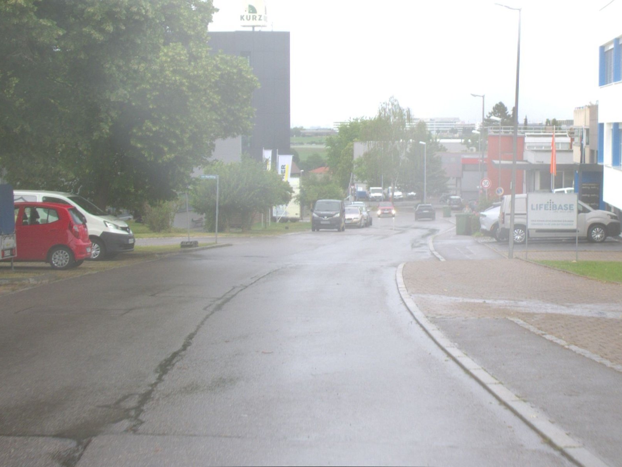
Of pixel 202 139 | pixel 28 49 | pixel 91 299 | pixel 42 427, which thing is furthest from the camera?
pixel 202 139

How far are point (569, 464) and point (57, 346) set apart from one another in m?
7.77

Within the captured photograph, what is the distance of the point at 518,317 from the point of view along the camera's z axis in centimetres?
1893

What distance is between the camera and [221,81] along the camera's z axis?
114 feet

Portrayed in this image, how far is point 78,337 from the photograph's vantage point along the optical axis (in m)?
15.7

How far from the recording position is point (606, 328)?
17.1 metres

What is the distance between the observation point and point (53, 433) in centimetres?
922

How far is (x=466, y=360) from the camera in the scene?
1391cm

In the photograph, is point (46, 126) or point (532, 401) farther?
point (46, 126)

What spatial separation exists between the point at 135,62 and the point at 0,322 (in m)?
8.61

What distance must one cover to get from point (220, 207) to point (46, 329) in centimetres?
4963

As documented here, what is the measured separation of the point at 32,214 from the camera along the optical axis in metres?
30.4

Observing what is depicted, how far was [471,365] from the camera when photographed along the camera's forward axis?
13470 millimetres

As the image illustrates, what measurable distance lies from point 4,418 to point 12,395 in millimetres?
1199

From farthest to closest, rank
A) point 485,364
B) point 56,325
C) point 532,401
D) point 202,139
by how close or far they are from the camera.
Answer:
point 202,139, point 56,325, point 485,364, point 532,401

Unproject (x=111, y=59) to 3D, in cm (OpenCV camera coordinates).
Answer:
(-368, -318, 2458)

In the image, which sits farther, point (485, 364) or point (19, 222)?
point (19, 222)

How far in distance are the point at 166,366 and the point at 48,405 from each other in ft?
8.20

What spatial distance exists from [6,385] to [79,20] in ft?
50.5

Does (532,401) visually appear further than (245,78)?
No

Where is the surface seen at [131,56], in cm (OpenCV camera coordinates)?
(-338, -331, 2511)

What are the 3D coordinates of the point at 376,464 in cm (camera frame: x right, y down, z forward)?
(39, 139, 807)

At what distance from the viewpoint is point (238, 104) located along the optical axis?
3891cm
